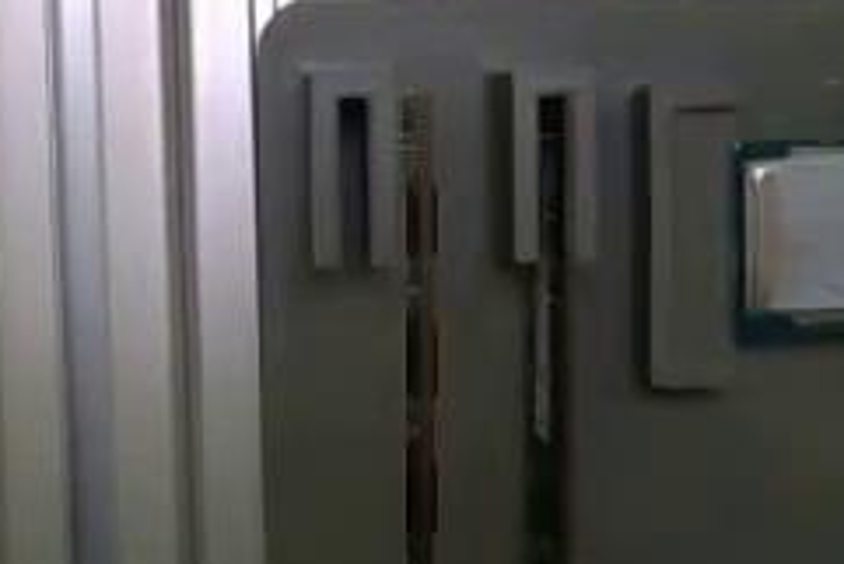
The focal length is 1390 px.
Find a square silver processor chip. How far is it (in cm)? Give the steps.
Pixel: (824, 204)
Endpoints: (828, 145), (828, 320)
Size in the image = 320 - 145 = 175 px
True size ≈ 3.3 cm
Distance from the camera = focal length · true size / size in the image = 1390 · 3.3 / 175 = 26.2 cm
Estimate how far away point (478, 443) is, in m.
0.269
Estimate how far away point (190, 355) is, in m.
0.275
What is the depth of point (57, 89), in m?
0.271
